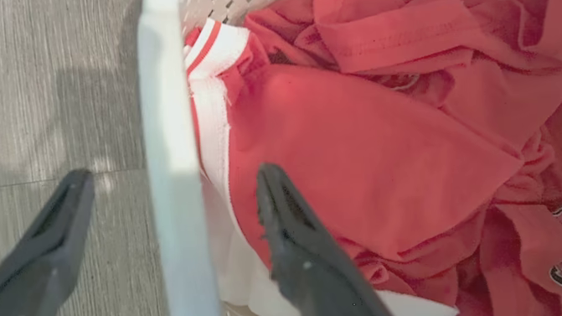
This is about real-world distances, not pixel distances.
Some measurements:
Find the distance between the spot at <366, 114> and the spot at <453, 48>. Reply in plain English.
Estimated: 53 millimetres.
From the camera's point of view, which is nearer: the spot at <453, 48> or the spot at <281, 210>? Reply in plain English.
Pretty sure it's the spot at <281, 210>.
the depth at the spot at <378, 133>? Reply in plain English.
I'd estimate 219 millimetres.
Between the spot at <281, 210> and the spot at <125, 39>, how far is it? Reply in plain English.
Estimated: 189 millimetres.
What depth does the camera see the spot at <366, 114> at? Reply in plain English.
217 millimetres or so.
how far the spot at <11, 69> from the spot at <378, 133>
Reply in plain English.
Estimated: 205 millimetres.
